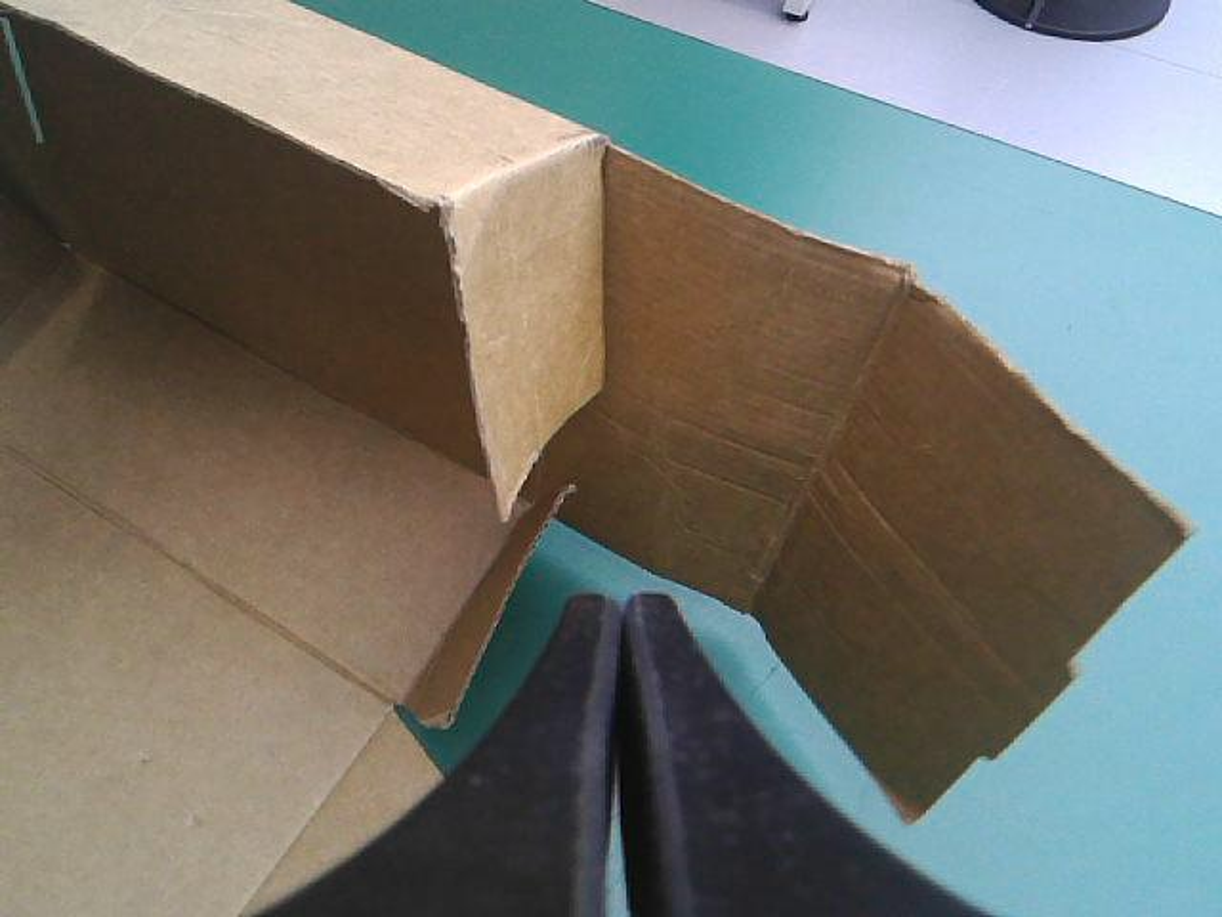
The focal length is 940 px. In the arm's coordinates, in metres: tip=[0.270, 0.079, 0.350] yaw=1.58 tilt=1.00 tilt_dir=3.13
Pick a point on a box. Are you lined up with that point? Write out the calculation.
Box: pixel (218, 591)
Where the gripper would land if it went straight down: below the image
Offset right in the image ~ -0.155 m
Offset up in the image ~ 0.130 m
Image right, in the arm's axes = (cos(yaw), sin(yaw)) = (cos(1.58), sin(1.58)) = (-0.009, 1.000)
Image up, in the arm's axes = (-sin(yaw), cos(yaw)) = (-1.000, -0.009)
Move = offset right * image right + offset up * image up = -0.155 * (-0.009, 1.000) + 0.130 * (-1.000, -0.009) = (-0.129, -0.156) m
Target = tip + move = (0.270, 0.079) + (-0.129, -0.156) = (0.141, -0.077) m
Length of the move = sqrt((-0.129)**2 + (-0.156)**2) = 0.202 m
Lined up (within 0.02 m)? 0.202 >= 0.02, so no
